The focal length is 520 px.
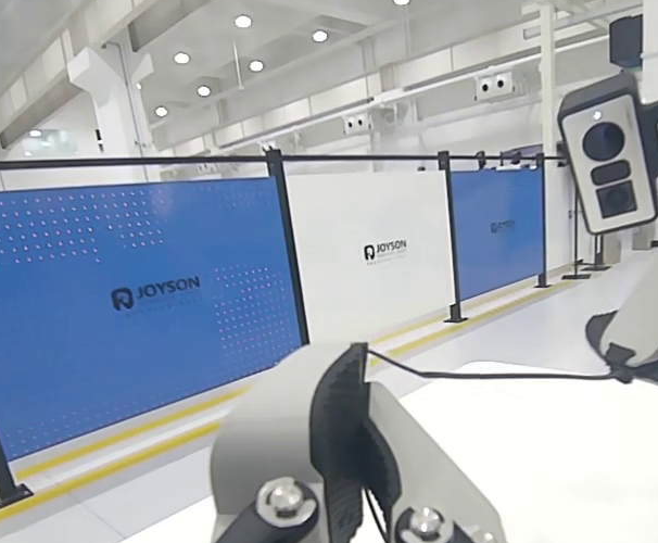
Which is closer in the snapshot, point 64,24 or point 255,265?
point 255,265

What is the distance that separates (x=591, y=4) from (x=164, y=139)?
14.599 feet

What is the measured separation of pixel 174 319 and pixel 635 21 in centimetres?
403.1

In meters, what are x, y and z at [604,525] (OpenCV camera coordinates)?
(0.208, 0.187, 0.352)

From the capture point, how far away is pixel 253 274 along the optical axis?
256.8 cm

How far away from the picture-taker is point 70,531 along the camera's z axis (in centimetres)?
149.6

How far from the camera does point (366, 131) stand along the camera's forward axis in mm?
5969

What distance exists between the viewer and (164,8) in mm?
5469

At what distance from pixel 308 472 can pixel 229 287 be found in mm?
2424

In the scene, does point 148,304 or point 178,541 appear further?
point 148,304

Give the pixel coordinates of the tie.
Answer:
[492,375]

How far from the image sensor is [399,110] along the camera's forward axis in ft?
19.36

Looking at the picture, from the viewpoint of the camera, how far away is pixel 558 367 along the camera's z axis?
2.37 m

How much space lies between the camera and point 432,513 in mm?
83

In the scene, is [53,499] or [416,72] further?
[416,72]

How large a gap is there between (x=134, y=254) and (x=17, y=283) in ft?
1.47

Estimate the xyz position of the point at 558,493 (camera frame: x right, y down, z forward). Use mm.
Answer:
(193, 183, 401)

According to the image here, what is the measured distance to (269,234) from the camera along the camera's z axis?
8.638ft
